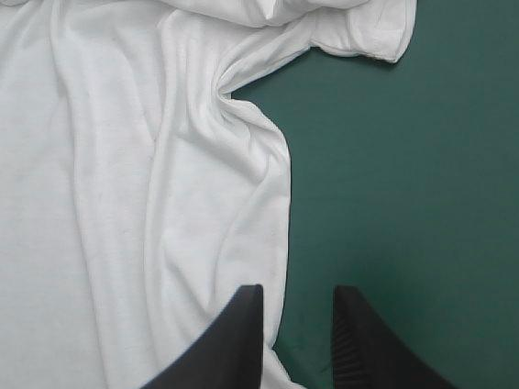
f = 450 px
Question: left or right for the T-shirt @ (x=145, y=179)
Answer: Going by the photo, left.

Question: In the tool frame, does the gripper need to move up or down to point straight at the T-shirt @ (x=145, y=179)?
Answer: It's down in the gripper's frame.

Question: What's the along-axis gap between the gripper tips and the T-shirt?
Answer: Approx. 8.9 inches.

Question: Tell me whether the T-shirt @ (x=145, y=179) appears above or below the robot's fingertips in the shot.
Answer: The T-shirt @ (x=145, y=179) appears above the robot's fingertips in the shot.

